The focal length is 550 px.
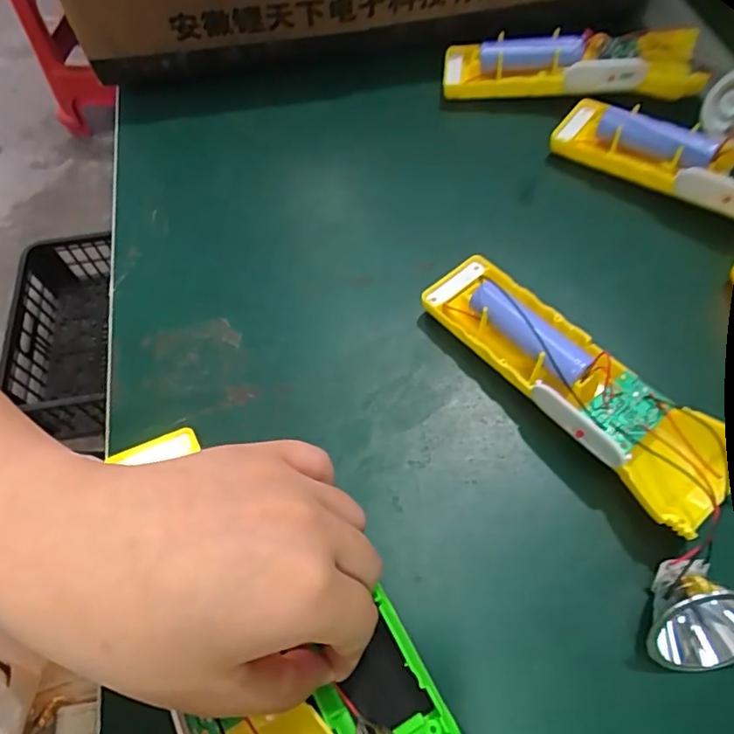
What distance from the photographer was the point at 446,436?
269 mm

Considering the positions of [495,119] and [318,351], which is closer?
[318,351]

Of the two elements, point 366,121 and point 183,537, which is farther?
point 366,121

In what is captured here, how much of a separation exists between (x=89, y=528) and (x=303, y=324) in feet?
0.566

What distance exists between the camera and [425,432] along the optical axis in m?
0.271

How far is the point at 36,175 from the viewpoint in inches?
57.85

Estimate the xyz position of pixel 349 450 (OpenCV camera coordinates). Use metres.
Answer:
(-0.008, 0.041, 0.270)

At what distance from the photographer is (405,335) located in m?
0.296

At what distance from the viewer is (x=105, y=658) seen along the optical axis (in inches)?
5.92

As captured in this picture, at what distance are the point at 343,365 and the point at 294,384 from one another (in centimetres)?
2.8

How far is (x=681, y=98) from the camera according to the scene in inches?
13.59

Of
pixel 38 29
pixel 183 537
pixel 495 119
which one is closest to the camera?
pixel 183 537

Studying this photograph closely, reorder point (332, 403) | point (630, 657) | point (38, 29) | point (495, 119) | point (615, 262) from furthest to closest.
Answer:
point (38, 29) → point (495, 119) → point (615, 262) → point (332, 403) → point (630, 657)

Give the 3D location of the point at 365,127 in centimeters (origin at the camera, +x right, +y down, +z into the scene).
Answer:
(-0.1, -16.4, 37.4)

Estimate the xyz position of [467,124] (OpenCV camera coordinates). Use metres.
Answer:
(0.068, -0.163, 0.368)

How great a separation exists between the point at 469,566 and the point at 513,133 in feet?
0.894

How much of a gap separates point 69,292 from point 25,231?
291 mm

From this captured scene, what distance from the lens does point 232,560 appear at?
0.158m

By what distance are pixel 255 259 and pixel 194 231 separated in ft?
0.156

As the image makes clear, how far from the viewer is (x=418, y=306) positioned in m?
0.302

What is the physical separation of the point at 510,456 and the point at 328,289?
0.454 ft

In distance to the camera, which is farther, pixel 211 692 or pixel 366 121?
pixel 366 121

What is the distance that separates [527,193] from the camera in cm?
33.8
